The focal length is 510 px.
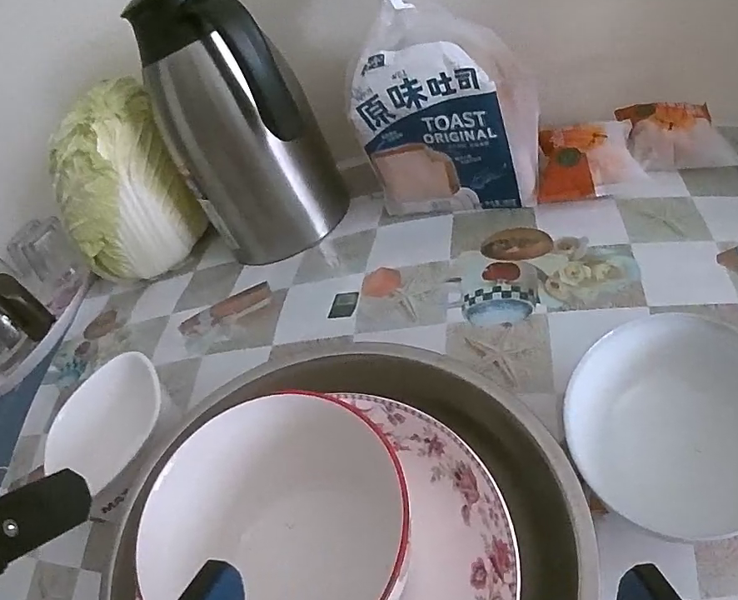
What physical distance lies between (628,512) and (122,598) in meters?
0.237

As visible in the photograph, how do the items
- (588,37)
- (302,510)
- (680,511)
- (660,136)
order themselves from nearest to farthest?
(680,511) → (302,510) → (660,136) → (588,37)

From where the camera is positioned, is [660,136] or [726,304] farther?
[660,136]

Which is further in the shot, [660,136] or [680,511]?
[660,136]

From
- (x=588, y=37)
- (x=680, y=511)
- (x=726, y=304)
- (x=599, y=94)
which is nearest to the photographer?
(x=680, y=511)

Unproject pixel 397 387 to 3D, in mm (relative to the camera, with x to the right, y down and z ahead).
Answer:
(14, 43, 249)

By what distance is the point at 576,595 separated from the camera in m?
0.149

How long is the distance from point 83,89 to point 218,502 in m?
0.557

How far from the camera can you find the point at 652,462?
0.207 metres

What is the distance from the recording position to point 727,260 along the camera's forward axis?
299 mm

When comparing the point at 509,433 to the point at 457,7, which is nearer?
the point at 509,433

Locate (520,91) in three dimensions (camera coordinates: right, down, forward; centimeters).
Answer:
(10.6, -16.2, 35.2)

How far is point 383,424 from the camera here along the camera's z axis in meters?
0.238

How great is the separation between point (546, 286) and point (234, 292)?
0.270 m

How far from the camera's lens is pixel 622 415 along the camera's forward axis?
22.1 cm

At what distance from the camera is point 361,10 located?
0.445 metres

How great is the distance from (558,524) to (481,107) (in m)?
0.280

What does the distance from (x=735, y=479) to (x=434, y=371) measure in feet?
0.509

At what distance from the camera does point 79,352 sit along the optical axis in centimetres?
49.6

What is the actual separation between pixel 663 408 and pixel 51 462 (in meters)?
0.386

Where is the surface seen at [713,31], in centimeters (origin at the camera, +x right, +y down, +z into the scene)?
(31.5, -29.2, 37.1)

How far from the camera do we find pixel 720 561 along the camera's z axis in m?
0.174

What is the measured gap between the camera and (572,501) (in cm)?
17.5
